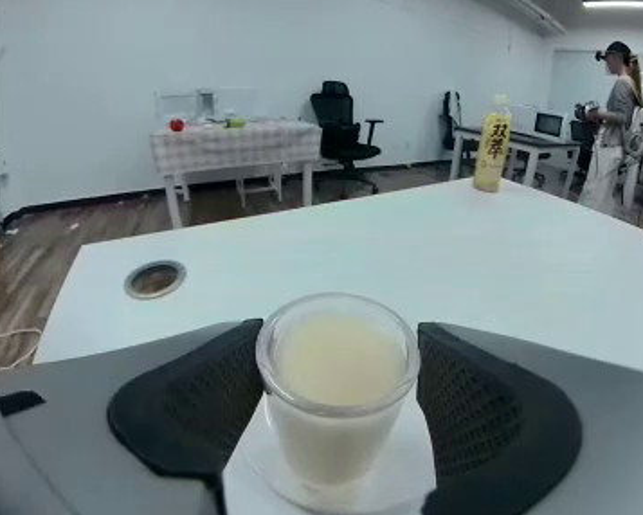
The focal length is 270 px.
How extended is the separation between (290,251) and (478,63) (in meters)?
4.482

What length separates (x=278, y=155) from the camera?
160.2 cm

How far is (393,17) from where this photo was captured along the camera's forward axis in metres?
2.237

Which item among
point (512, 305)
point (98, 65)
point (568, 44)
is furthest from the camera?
point (568, 44)

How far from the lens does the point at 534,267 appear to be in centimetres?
29.3

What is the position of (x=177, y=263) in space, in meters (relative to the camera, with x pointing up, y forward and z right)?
(-0.012, 0.292, -0.161)

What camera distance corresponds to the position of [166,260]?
0.977ft

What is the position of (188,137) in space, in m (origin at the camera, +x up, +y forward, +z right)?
(0.623, 1.310, -0.745)

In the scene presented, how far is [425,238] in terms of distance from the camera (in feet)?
1.177

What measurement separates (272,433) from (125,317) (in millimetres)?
168

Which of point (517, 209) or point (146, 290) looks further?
point (517, 209)

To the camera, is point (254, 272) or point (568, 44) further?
point (568, 44)

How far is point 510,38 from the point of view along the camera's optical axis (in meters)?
2.903

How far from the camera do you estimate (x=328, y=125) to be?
2428 mm

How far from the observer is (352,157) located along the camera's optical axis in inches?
94.99

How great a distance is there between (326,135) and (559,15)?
17.538 feet

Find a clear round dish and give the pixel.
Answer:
[391, 476]

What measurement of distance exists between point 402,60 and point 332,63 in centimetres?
95.4
